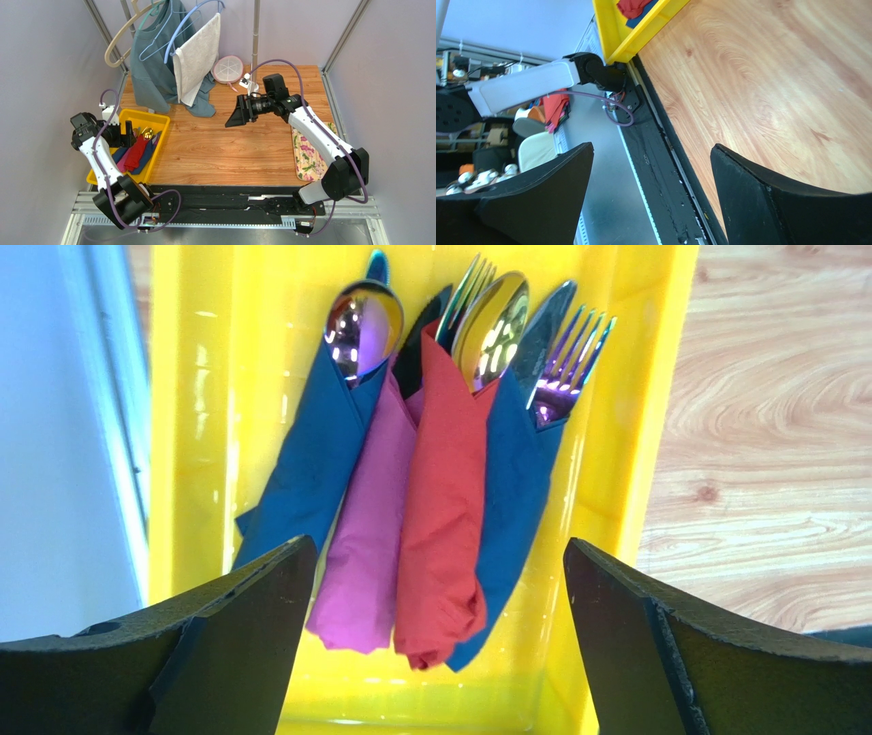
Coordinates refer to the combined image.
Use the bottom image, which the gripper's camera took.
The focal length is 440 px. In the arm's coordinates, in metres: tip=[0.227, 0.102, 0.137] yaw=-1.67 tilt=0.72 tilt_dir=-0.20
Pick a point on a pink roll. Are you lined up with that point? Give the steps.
Pink roll: pixel (368, 541)
Going straight down, the gripper lands at: (427, 503)
Error right in the image: about -0.033 m
Error up in the image: about -0.026 m
Image right, in the arm's axes = (cos(yaw), sin(yaw)) = (cos(-1.67), sin(-1.67)) = (-0.099, -0.995)
Image up, in the arm's axes = (-sin(yaw), cos(yaw)) = (0.995, -0.099)
Move = error right * image right + error up * image up = -0.033 * (-0.099, -0.995) + (-0.026) * (0.995, -0.099) = (-0.023, 0.035) m
Goal = tip + move = (0.227, 0.102) + (-0.023, 0.035) = (0.204, 0.137) m
Length of the move = sqrt((-0.023)^2 + 0.035^2) = 0.042 m
Lined up (within 0.02 m)? 0.042 >= 0.02, so no
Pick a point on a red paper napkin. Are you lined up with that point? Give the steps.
Red paper napkin: pixel (445, 500)
Going straight down, the gripper lands at: (427, 503)
Error right in the image: about 0.010 m
Error up in the image: about 0.001 m
Image right, in the arm's axes = (cos(yaw), sin(yaw)) = (cos(-1.67), sin(-1.67)) = (-0.099, -0.995)
Image up, in the arm's axes = (-sin(yaw), cos(yaw)) = (0.995, -0.099)
Move = error right * image right + error up * image up = 0.010 * (-0.099, -0.995) + 0.001 * (0.995, -0.099) = (0.000, -0.010) m
Goal = tip + move = (0.227, 0.102) + (0.000, -0.010) = (0.227, 0.092) m
Length of the move = sqrt(0.000^2 + (-0.010)^2) = 0.010 m
Lined up (within 0.02 m)? 0.010 < 0.02, so yes
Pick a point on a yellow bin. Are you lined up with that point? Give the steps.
Yellow bin: pixel (619, 490)
Going straight down, the gripper lands at: (427, 503)
Error right in the image: about 0.104 m
Error up in the image: about 0.007 m
Image right, in the arm's axes = (cos(yaw), sin(yaw)) = (cos(-1.67), sin(-1.67)) = (-0.099, -0.995)
Image up, in the arm's axes = (-sin(yaw), cos(yaw)) = (0.995, -0.099)
Move = error right * image right + error up * image up = 0.104 * (-0.099, -0.995) + 0.007 * (0.995, -0.099) = (-0.003, -0.104) m
Goal = tip + move = (0.227, 0.102) + (-0.003, -0.104) = (0.224, -0.002) m
Length of the move = sqrt((-0.003)^2 + (-0.104)^2) = 0.104 m
Lined up (within 0.02 m)? 0.104 >= 0.02, so no
